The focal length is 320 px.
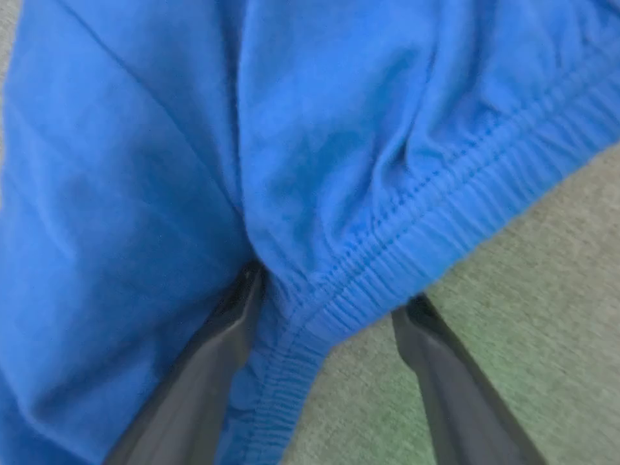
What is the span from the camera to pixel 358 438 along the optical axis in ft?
0.316

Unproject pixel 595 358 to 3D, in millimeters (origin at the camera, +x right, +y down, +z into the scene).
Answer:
(84, 37, 87)

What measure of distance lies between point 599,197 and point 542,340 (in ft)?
0.151

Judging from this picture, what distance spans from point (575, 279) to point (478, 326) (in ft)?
0.104

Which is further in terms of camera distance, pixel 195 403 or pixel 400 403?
pixel 400 403

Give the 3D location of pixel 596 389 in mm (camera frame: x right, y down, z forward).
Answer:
(85, 46, 87)

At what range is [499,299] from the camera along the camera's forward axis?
0.090m

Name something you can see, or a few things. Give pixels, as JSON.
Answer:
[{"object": "gathered elastic waistband", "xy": [431, 212]}]

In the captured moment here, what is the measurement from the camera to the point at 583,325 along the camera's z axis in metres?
0.088

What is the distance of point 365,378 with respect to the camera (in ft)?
0.311

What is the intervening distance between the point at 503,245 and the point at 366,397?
0.061 m

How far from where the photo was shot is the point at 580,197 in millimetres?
89

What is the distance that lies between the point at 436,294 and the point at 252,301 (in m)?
0.053

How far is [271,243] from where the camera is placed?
0.088 m

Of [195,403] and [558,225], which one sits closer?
[195,403]

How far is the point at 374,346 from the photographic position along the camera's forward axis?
0.309 feet

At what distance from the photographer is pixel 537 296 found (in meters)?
0.089
